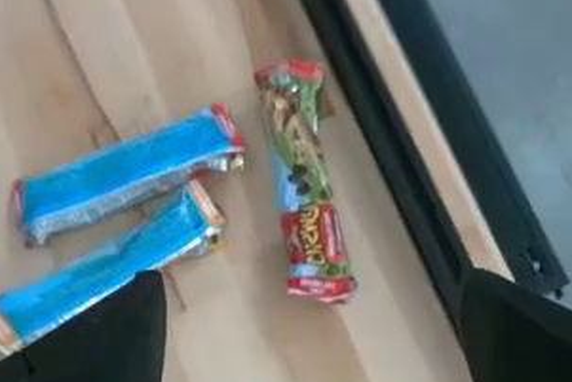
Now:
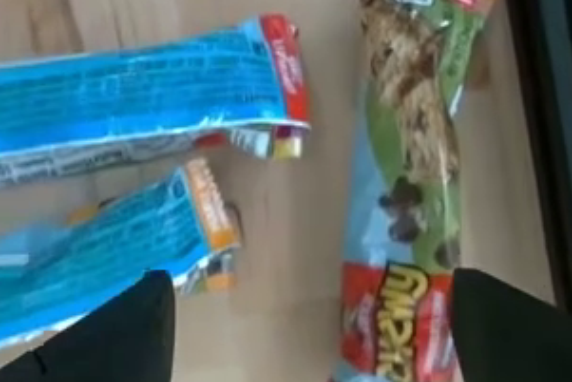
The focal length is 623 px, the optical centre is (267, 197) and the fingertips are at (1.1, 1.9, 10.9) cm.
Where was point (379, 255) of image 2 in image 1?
[294, 205]
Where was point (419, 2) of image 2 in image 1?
[283, 82]
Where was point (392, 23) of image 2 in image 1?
[273, 94]
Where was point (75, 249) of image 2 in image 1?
[142, 234]
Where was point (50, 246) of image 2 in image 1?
[128, 238]
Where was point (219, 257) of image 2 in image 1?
[215, 232]
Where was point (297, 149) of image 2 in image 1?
[241, 161]
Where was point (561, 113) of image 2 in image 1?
[369, 117]
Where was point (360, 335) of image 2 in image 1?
[295, 248]
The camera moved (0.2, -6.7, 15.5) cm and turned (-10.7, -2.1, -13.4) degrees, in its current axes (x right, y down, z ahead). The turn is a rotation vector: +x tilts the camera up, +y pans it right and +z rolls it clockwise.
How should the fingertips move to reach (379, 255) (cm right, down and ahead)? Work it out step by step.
Match in image 1: (294, 205)
Lens distortion: small
Without the rotation = (294, 205) rotated by (10.7, 2.1, 13.4) degrees = (328, 97)
Shift in y = 97 - 255 = -158 px
Pixels from centre = 97 - 197 = -100 px
Depth = (focal length · move down - pixels from centre · move ahead) / shift = (623 · (-6.7) - (-100) · 15.5) / (-158) = (-4174.1 - (-1550)) / (-158) = -2624.1 / (-158) = 16.6 cm
Right of the camera = (x - centre x) · depth / focal length = (379 - 267) · 16.6 / 623 = 3.0 cm
Down from the camera = (y - centre y) · depth / focal length = (255 - 197) · 16.6 / 623 = 1.5 cm
Offset = (right, down, depth) - fingertips = (3.0, 1.5, 16.6) - (1.1, 1.9, 10.9) = (1.9, -0.4, 5.7) cm
Between the fingers? no
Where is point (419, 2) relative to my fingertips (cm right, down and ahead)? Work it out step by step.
Match in image 1: (283, 82)
Lens distortion: small
Without the rotation = (283, 82) rotated by (10.7, 2.1, 13.4) degrees = (349, -33)
Shift in x = 349 - 419 = -70 px
Pixels from centre = 349 - 267 = 82 px
Depth = (focal length · move right - pixels from centre · move ahead) / shift = (623 · 0.2 - 82 · 15.5) / (-70) = (124.6 - 1271) / (-70) = -1146.4 / (-70) = 16.4 cm
Right of the camera = (x - centre x) · depth / focal length = (419 - 267) · 16.4 / 623 = 4.0 cm
Down from the camera = (y - centre y) · depth / focal length = (2 - 197) · 16.4 / 623 = -5.1 cm
Offset = (right, down, depth) - fingertips = (4.0, -5.1, 16.4) - (1.1, 1.9, 10.9) = (2.9, -7.0, 5.5) cm
Between the fingers? no
